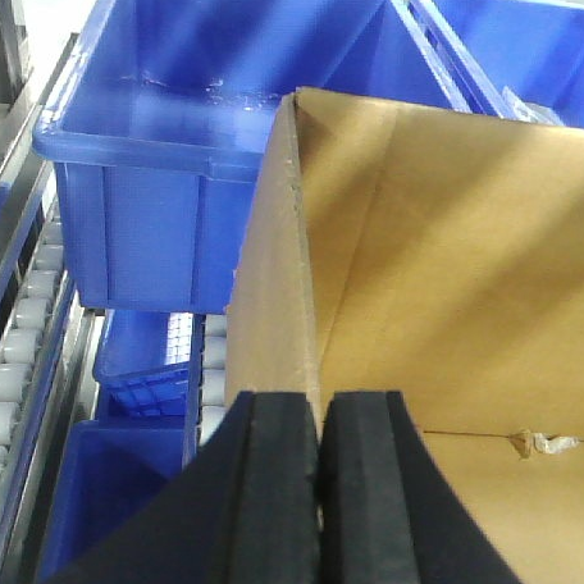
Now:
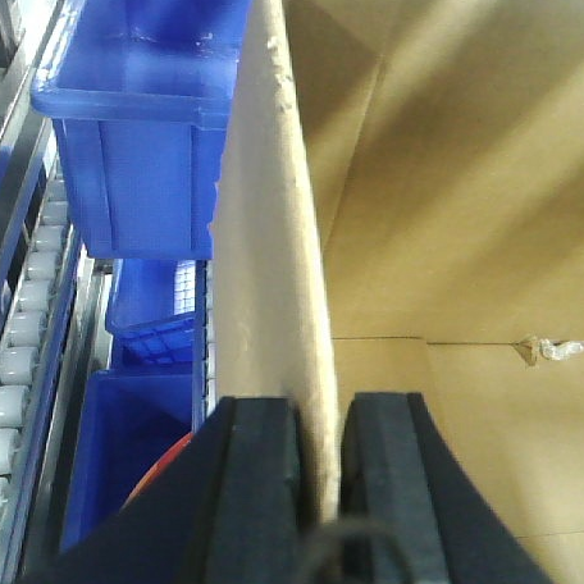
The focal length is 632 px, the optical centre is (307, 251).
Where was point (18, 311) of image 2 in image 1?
[1, 361]
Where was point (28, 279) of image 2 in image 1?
[16, 327]
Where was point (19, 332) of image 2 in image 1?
[1, 384]
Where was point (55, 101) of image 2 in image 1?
[58, 144]
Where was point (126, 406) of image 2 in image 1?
[108, 459]
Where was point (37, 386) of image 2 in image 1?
[15, 445]
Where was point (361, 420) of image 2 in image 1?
on the gripper
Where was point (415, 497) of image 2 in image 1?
on the gripper
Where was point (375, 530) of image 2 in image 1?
on the gripper
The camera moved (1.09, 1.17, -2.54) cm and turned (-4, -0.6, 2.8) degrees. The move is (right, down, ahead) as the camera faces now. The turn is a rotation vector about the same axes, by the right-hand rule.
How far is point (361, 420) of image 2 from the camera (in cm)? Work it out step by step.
Same point in image 1: it moves with the camera, so can't triangulate
Depth by eye: about 9.7 cm
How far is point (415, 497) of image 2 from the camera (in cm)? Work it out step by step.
Same point in image 1: it moves with the camera, so can't triangulate
Depth by eye: about 8.3 cm
